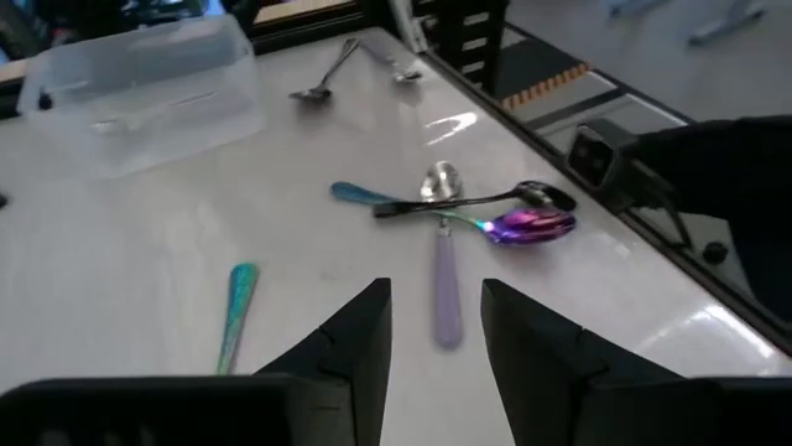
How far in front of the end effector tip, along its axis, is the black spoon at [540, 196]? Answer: 24.8 centimetres
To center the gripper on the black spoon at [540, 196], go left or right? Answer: right
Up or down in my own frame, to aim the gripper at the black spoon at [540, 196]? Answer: down
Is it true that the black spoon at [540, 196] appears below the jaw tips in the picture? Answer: no
